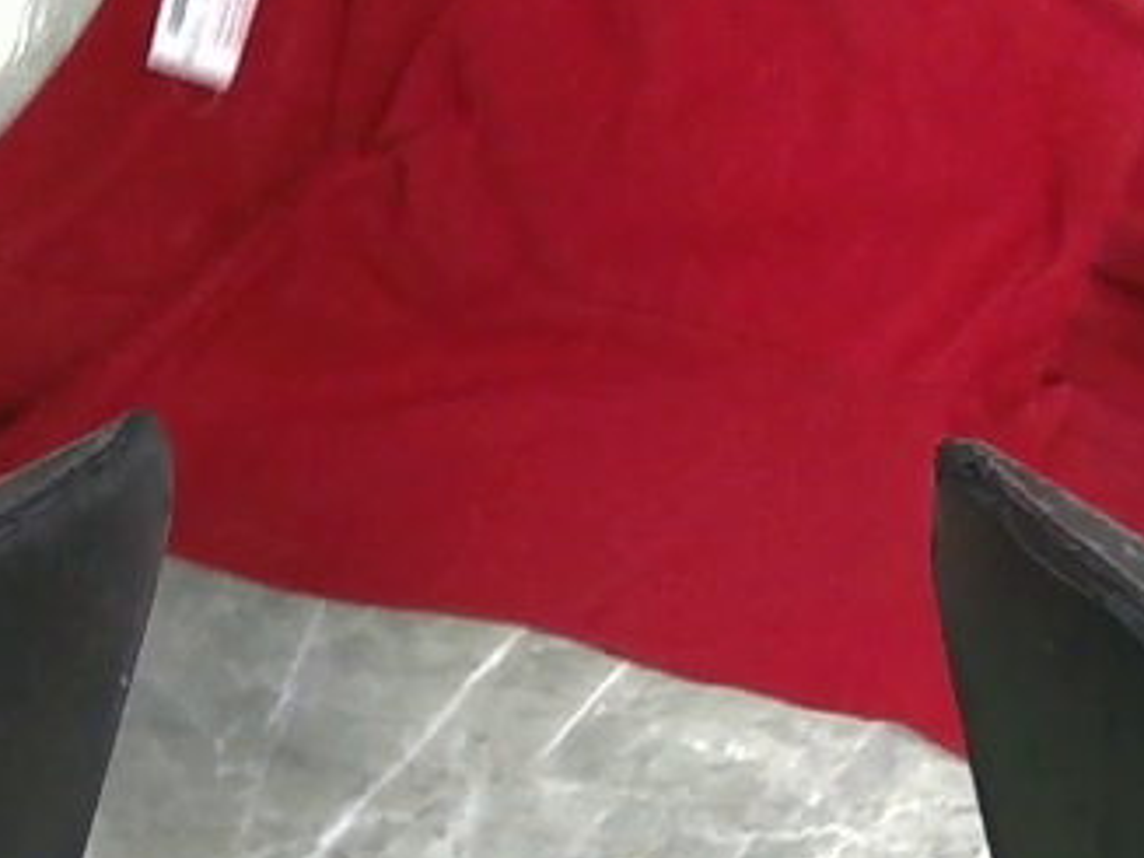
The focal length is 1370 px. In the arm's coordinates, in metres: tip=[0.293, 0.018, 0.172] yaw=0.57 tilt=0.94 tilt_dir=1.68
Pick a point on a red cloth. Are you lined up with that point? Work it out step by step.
Red cloth: at (687, 152)
Going straight down, the gripper lands at: (183, 333)
Offset right in the picture: about 0.122 m
Offset up in the picture: about 0.040 m
Picture right, in the arm's axes = (cos(yaw), sin(yaw)) = (cos(0.57), sin(0.57)) = (0.842, 0.540)
Picture up, in the arm's axes = (-sin(yaw), cos(yaw)) = (-0.540, 0.842)
Move = offset right * picture right + offset up * picture up = 0.122 * (0.842, 0.540) + 0.040 * (-0.540, 0.842) = (0.081, 0.100) m
New position = tip + move = (0.293, 0.018) + (0.081, 0.100) = (0.374, 0.118) m
Length of the move = sqrt(0.081^2 + 0.100^2) = 0.129 m
Lined up (within 0.02 m)? 0.129 >= 0.02, so no
